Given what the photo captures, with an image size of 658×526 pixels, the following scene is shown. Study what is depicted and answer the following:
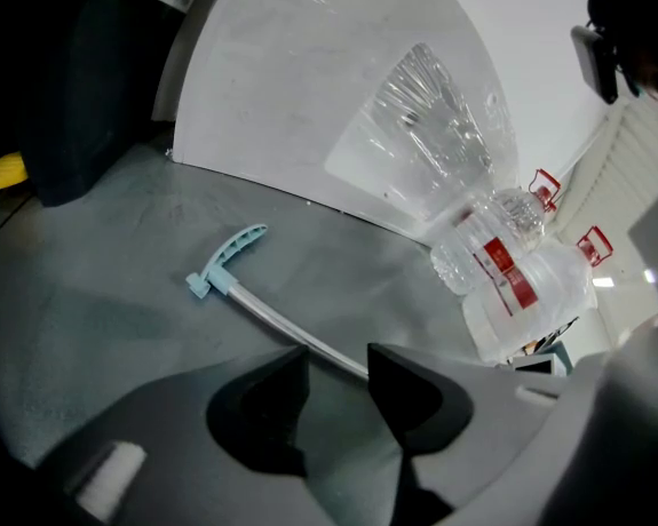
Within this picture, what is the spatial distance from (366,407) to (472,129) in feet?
1.97

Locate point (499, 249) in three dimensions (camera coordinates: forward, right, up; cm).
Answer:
(39.9, 53.3, 4.2)

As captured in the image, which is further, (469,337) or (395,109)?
(469,337)

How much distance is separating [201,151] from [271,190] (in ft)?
0.52

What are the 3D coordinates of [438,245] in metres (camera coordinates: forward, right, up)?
(0.604, 0.432, 0.071)

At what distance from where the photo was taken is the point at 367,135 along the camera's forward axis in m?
0.29

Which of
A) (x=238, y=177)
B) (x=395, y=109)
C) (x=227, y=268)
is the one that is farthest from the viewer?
(x=238, y=177)

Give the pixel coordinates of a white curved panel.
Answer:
(314, 88)

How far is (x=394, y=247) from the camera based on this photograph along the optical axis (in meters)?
0.51

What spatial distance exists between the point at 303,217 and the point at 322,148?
0.14 meters

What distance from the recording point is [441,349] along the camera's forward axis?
0.33m

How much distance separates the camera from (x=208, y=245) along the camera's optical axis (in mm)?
216

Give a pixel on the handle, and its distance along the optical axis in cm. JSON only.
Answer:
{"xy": [275, 323], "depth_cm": 19.3}

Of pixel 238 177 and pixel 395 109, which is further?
pixel 238 177

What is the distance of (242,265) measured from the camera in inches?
8.93

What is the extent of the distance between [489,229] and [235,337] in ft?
2.27

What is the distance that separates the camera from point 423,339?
12.79 inches

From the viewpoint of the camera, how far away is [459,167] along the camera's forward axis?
379mm

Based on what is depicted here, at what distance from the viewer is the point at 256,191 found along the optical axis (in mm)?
327
